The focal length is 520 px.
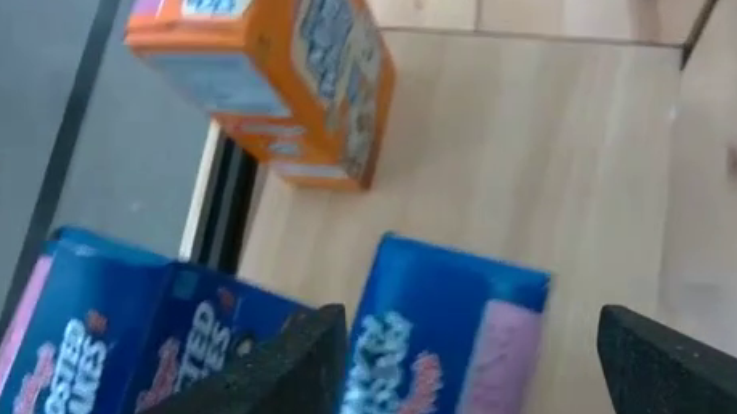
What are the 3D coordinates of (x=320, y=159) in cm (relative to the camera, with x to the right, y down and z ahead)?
(-2.0, -2.0, 22.9)

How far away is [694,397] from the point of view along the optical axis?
6.8cm

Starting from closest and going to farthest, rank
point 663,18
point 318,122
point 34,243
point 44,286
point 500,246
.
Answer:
point 44,286
point 318,122
point 500,246
point 663,18
point 34,243

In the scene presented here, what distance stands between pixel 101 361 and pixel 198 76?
92 millimetres

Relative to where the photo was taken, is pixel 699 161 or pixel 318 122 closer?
pixel 318 122

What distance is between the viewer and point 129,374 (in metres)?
0.13

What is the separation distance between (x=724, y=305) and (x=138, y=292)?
0.834 ft

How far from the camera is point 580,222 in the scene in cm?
22.7

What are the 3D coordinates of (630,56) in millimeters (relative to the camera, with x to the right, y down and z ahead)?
(128, -74, 245)

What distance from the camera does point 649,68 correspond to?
0.24 m

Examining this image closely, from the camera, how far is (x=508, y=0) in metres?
0.33

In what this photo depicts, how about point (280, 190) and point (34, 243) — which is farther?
point (34, 243)

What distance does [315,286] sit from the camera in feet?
0.83

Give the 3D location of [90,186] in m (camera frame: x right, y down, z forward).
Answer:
(-0.747, -0.051, 1.502)

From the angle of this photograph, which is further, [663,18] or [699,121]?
[663,18]

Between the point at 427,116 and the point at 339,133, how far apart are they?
0.210 feet

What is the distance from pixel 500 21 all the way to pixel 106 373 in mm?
290

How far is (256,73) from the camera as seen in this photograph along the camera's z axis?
16.8 centimetres

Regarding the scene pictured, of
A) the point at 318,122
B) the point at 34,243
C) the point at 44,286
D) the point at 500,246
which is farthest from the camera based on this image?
the point at 34,243

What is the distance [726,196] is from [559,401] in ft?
0.48

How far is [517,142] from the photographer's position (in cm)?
24.8

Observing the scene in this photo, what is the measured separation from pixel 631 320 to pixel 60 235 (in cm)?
14.1

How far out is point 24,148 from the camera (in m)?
1.62
